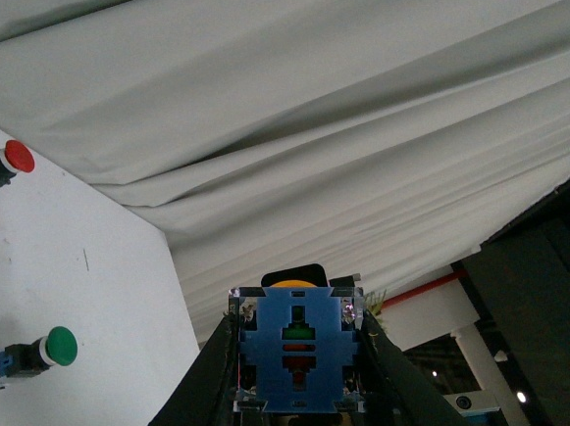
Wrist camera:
From the image, the width of the green button near [61, 340] is estimated at 2.7 cm.
The straight-line distance between the red-capped button near [19, 156] and the green button near [61, 340] is 20.6 cm.
The depth of the red-capped button near [19, 156] is 42.0 cm.
